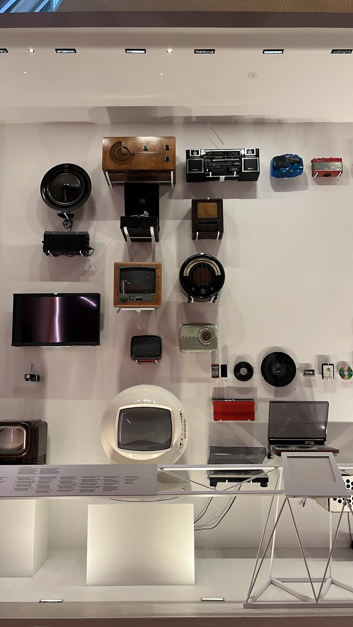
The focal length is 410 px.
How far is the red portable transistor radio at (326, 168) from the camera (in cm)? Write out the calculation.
Edges: (311, 168), (342, 166)
Physical size: about 28.9 cm
Apparent size = sqrt((342 - 311)^2 + (168 - 166)^2) = 31 px
Depth = focal length * physical size / apparent size = 410 * 28.9 / 31 = 382.2 cm
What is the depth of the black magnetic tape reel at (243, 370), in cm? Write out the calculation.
Edges: (243, 360), (243, 382)
Physical size: about 18.7 cm
Apparent size = 382 - 360 = 22 px
Depth = focal length * physical size / apparent size = 410 * 18.7 / 22 = 348.5 cm
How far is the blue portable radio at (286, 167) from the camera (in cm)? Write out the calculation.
Edges: (270, 166), (303, 166)
Physical size: about 30.4 cm
Apparent size = 303 - 270 = 33 px
Depth = focal length * physical size / apparent size = 410 * 30.4 / 33 = 377.7 cm
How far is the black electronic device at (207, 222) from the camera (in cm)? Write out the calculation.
Edges: (207, 199), (207, 239)
Physical size: about 35.1 cm
Apparent size = 239 - 199 = 40 px
Depth = focal length * physical size / apparent size = 410 * 35.1 / 40 = 359.8 cm
